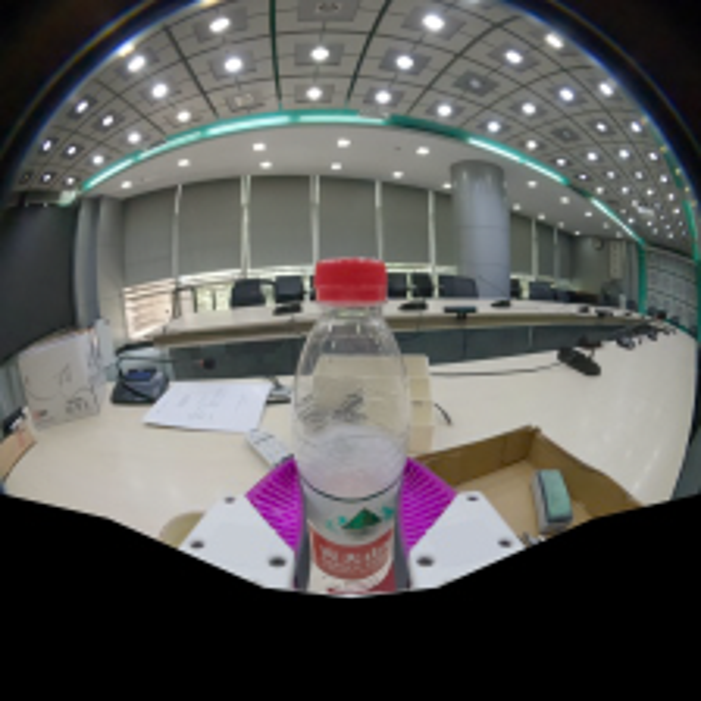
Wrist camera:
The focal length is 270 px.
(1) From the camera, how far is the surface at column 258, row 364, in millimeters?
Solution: Roughly 1800 millimeters
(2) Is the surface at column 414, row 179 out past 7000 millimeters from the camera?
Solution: No
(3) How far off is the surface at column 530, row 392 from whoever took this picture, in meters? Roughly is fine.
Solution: Roughly 0.61 meters
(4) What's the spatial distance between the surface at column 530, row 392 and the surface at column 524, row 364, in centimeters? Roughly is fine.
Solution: Roughly 24 centimeters
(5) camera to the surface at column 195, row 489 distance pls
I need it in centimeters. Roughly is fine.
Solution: Roughly 32 centimeters
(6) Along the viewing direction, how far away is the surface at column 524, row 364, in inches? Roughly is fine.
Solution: Roughly 32 inches
